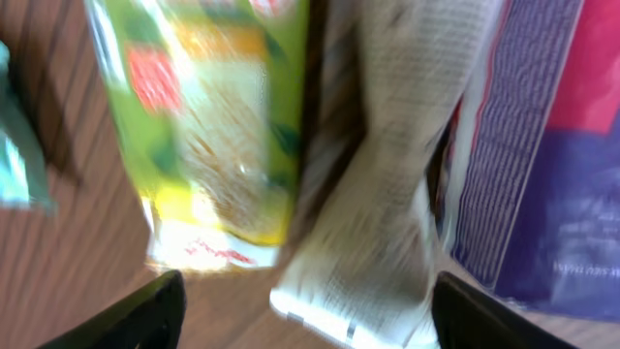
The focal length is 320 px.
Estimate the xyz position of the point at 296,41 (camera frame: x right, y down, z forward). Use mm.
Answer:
(-3, -39, 94)

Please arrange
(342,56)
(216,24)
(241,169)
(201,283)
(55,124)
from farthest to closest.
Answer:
(201,283), (55,124), (342,56), (241,169), (216,24)

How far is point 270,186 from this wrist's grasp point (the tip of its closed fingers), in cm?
3.7

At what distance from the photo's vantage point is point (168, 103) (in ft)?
0.290

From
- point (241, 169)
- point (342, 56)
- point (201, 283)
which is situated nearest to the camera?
point (241, 169)

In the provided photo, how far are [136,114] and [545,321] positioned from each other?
22.4 centimetres

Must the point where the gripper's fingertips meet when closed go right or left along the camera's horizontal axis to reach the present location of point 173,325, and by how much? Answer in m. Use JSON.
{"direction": "left", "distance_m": 0.037}

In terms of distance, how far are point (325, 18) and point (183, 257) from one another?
10.8 centimetres

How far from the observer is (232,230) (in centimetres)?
11.9

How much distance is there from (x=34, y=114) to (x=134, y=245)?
8.3 centimetres

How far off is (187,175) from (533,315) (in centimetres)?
19.5

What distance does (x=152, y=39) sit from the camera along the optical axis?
3.11 inches

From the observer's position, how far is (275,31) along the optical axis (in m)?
0.086

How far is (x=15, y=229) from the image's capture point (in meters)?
0.185

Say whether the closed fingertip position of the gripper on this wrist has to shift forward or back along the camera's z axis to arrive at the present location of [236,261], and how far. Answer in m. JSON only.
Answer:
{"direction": "forward", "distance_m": 0.034}

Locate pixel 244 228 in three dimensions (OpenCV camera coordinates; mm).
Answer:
(-24, 21, 118)

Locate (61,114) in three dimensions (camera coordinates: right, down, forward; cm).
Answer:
(-11.8, -2.8, 14.9)

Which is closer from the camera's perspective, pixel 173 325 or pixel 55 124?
pixel 173 325

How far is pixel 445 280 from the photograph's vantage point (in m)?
0.087

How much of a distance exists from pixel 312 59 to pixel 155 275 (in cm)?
15.8

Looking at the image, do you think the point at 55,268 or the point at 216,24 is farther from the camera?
the point at 55,268

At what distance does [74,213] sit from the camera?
0.575 feet

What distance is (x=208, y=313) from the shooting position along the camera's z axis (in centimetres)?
20.1

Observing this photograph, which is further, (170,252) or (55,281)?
(55,281)

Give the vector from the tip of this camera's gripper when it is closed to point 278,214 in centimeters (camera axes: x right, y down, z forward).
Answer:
(-1.1, -1.9, 2.6)

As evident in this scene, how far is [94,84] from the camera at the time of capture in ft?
0.461

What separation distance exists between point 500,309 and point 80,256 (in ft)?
0.717
